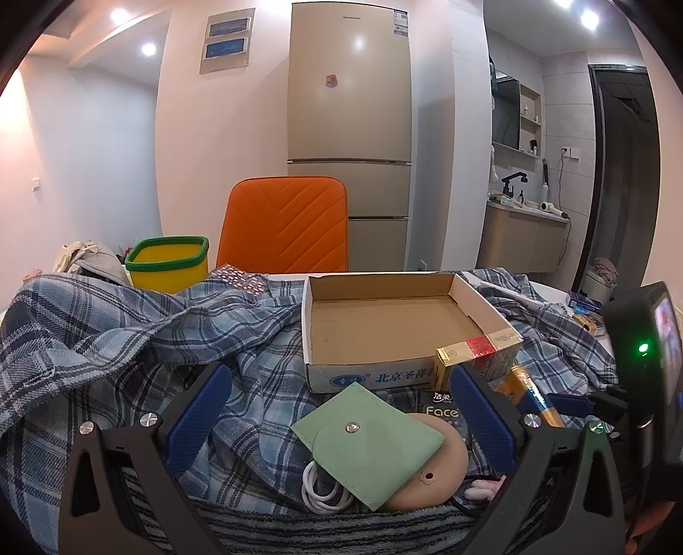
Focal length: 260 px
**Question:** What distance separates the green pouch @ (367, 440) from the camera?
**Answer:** 6.2 in

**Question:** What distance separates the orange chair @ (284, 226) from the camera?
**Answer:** 25.9 in

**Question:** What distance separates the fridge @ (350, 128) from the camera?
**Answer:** 36.1 in

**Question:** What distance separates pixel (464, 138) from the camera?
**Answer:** 41.0 in

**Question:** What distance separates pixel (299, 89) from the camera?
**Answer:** 32.1 in

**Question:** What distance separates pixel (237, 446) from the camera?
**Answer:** 6.1 in

